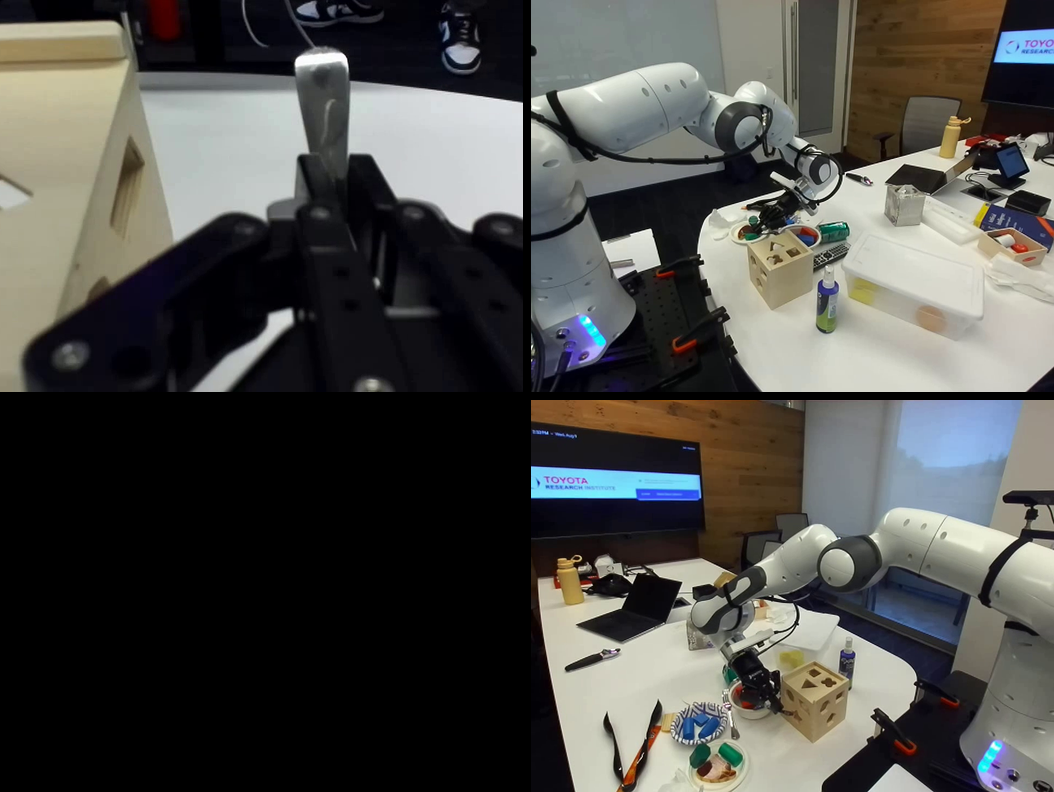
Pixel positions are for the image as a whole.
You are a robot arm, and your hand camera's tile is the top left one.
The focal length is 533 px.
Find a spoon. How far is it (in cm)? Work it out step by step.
Location: (323, 87)
Opposite edges: (304, 124), (348, 120)
Span in the image = sqrt((348 - 304)^2 + (124 - 120)^2) = 44 px
True span: about 1.5 cm
Depth = focal length * true span / span in the image = 533 * 1.5 / 44 = 18.2 cm
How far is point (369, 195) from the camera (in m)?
0.14
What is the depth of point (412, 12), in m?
1.79
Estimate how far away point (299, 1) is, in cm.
188.7
